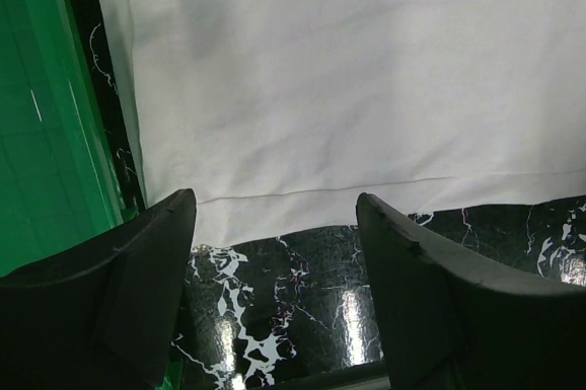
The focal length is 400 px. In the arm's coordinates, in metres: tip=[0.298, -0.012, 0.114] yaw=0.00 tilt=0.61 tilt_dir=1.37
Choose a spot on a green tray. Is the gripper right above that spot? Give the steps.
Green tray: pixel (38, 189)
Where the gripper would land: (255, 138)
Offset right in the image ≈ -0.132 m
Offset up in the image ≈ -0.031 m
Image right, in the arm's axes = (cos(yaw), sin(yaw)) = (cos(0.00), sin(0.00)) = (1.000, 0.000)
Image up, in the arm's axes = (-sin(yaw), cos(yaw)) = (0.000, 1.000)
Move = offset right × image right + offset up × image up = -0.132 × (1.000, 0.000) + (-0.031) × (0.000, 1.000) = (-0.132, -0.031) m
Goal = tip + move = (0.298, -0.012) + (-0.132, -0.031) = (0.166, -0.043) m
Length of the move = √((-0.132)² + (-0.031)²) = 0.136 m
Lined up (within 0.02 m)? 0.136 ≥ 0.02, so no
